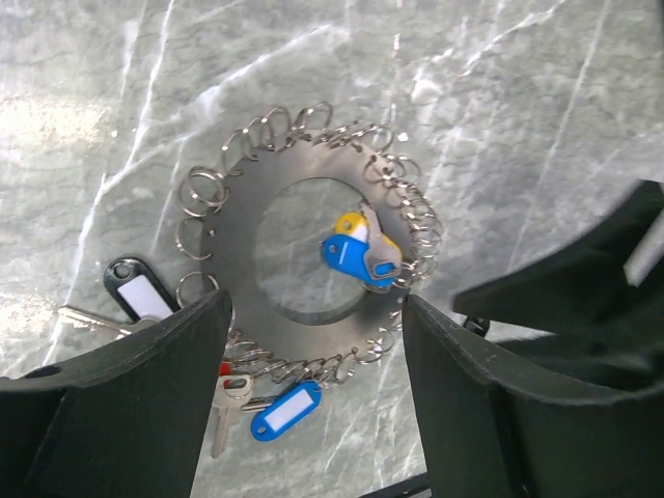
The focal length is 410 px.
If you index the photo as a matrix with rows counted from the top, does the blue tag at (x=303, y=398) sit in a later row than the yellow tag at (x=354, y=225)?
yes
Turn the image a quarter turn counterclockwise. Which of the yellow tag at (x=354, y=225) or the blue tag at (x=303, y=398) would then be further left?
the yellow tag
